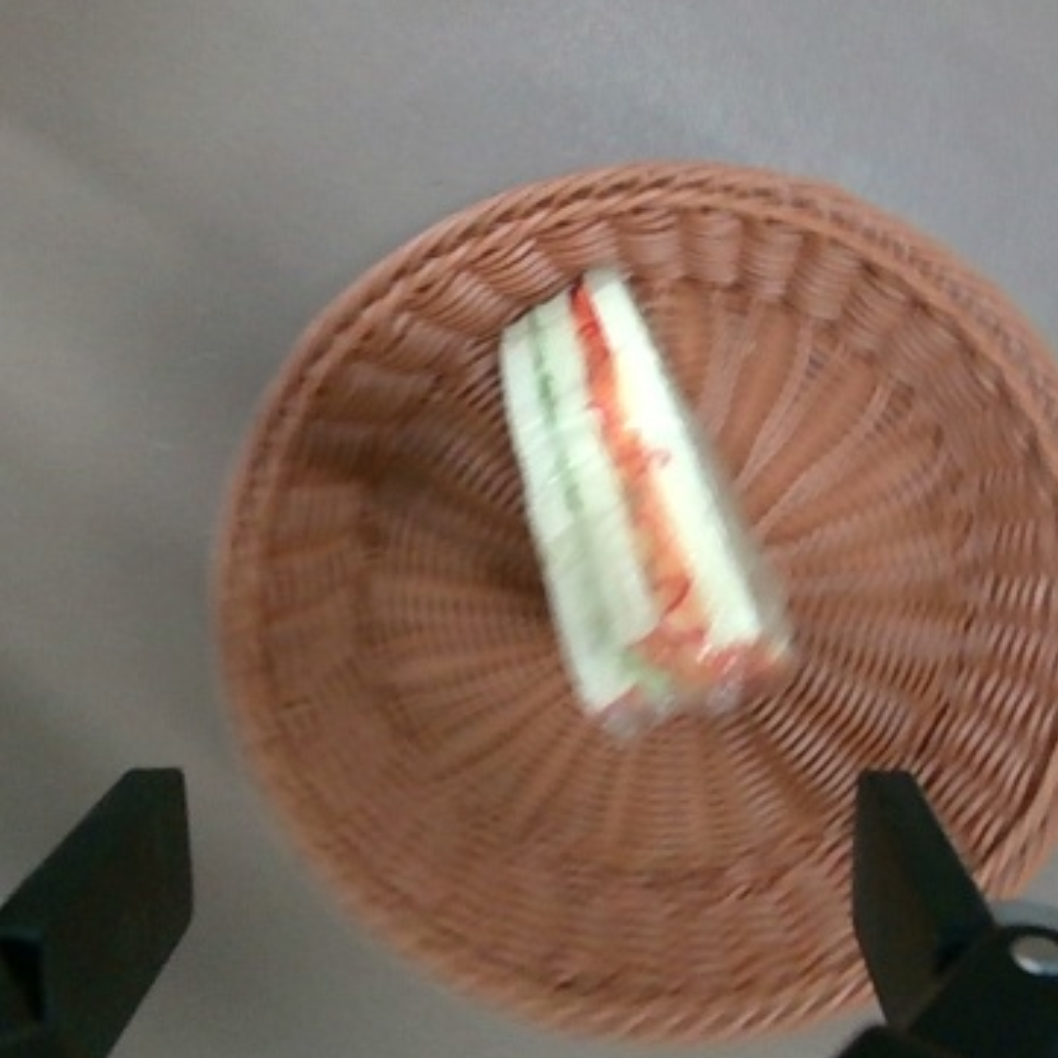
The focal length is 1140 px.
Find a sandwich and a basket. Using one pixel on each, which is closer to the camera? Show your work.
Sandwich: pixel (631, 502), depth: about 31.3 cm
Basket: pixel (901, 587), depth: about 40.0 cm
Depths: 31.3 < 40.0
Closer to the camera: sandwich
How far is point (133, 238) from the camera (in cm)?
40.5
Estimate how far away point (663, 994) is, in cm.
38.8
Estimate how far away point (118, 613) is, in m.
0.423
